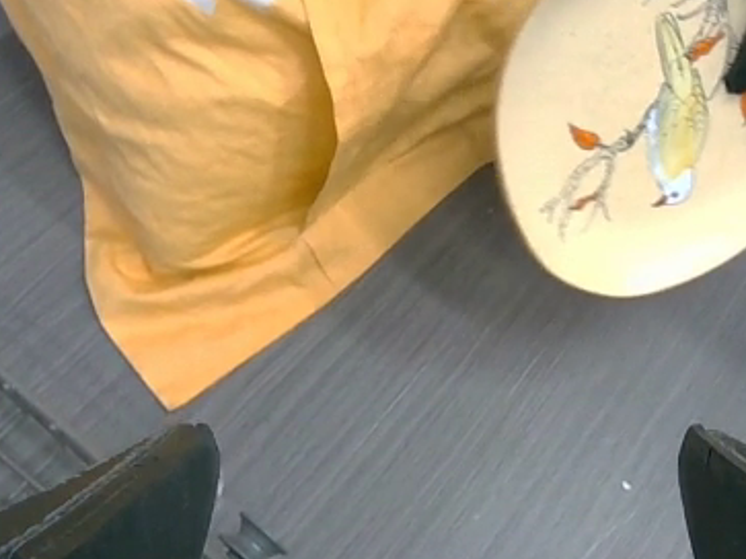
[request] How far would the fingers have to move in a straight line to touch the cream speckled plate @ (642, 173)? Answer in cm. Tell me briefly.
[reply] The gap is 31.4 centimeters.
